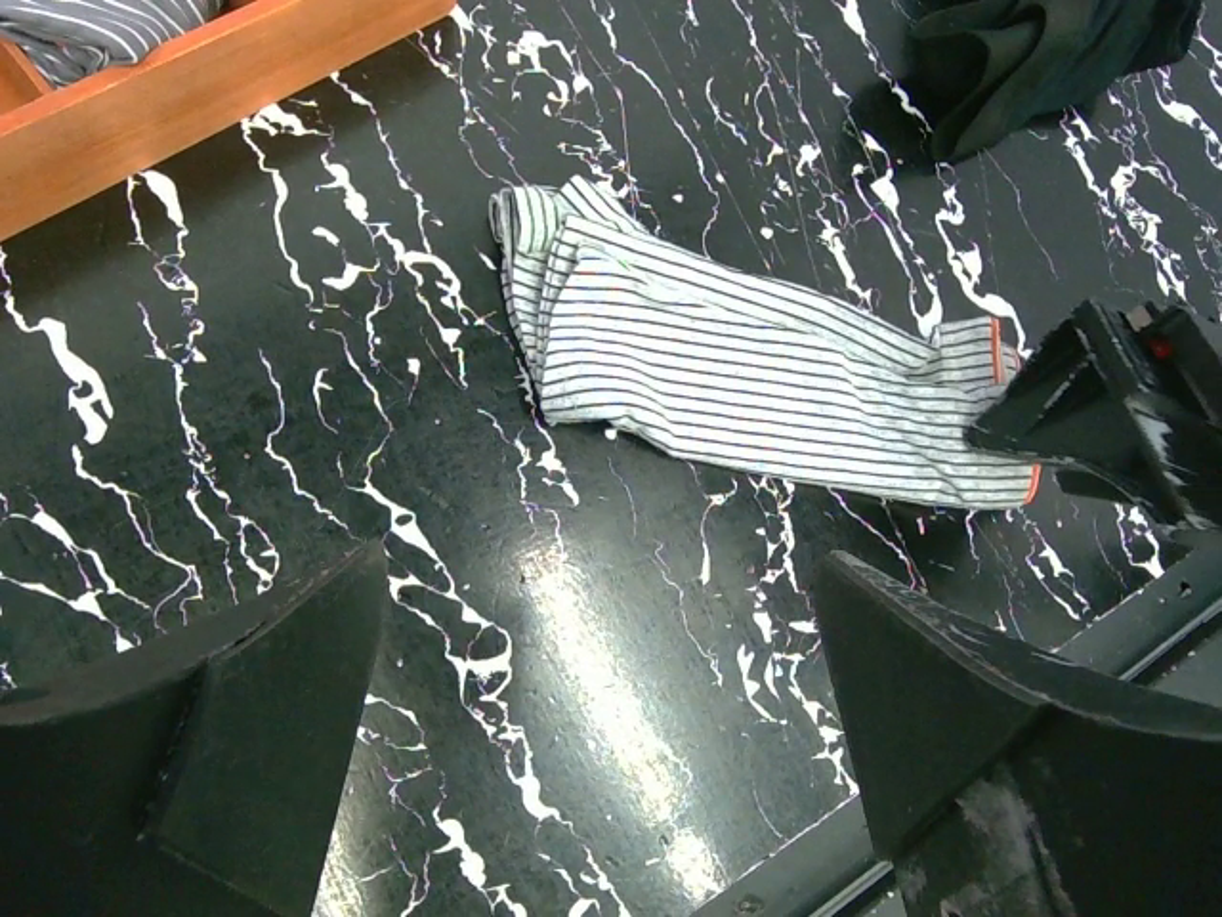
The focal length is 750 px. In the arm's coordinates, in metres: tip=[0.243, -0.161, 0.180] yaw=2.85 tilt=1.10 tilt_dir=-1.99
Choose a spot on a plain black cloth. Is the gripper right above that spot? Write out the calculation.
Plain black cloth: pixel (999, 62)
Where the gripper would land: (501, 595)
Gap right in the picture ~ 0.219 m
Gap up in the picture ~ 0.257 m
Picture right, in the arm's axes = (cos(yaw), sin(yaw)) = (cos(2.85), sin(2.85)) = (-0.958, 0.287)
Picture up, in the arm's axes = (-sin(yaw), cos(yaw)) = (-0.287, -0.958)
Move = gap right * picture right + gap up * picture up = 0.219 * (-0.958, 0.287) + 0.257 * (-0.287, -0.958) = (-0.284, -0.183) m
New position = tip + move = (0.243, -0.161) + (-0.284, -0.183) = (-0.041, -0.344) m
Length of the move = sqrt((-0.284)**2 + (-0.183)**2) = 0.338 m
Lined up (within 0.02 m)? 0.338 >= 0.02, so no
